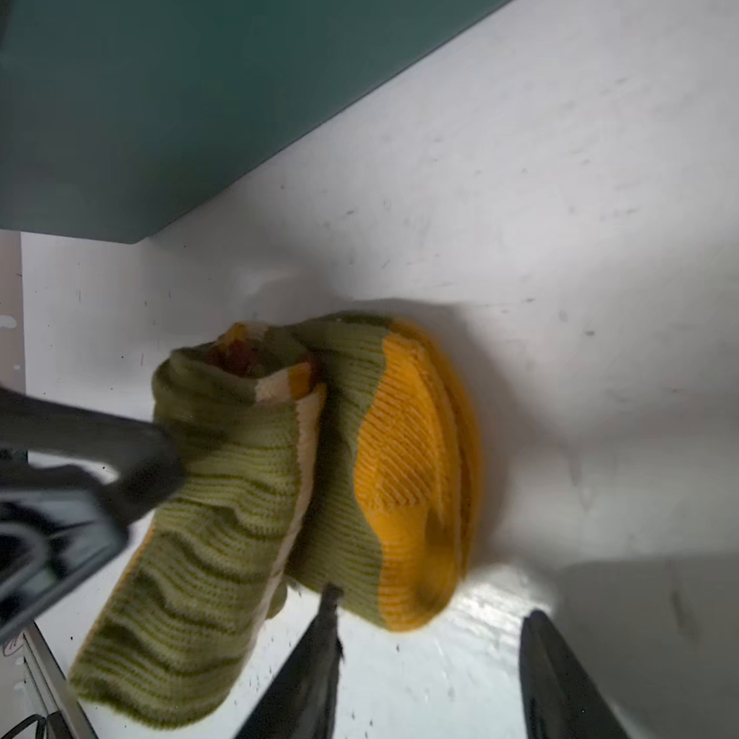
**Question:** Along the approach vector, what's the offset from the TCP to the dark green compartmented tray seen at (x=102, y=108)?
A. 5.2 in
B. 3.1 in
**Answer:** B. 3.1 in

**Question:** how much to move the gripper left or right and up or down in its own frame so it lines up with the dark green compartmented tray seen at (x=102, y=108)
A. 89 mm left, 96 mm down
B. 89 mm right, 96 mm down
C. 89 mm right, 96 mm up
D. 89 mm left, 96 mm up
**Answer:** D. 89 mm left, 96 mm up

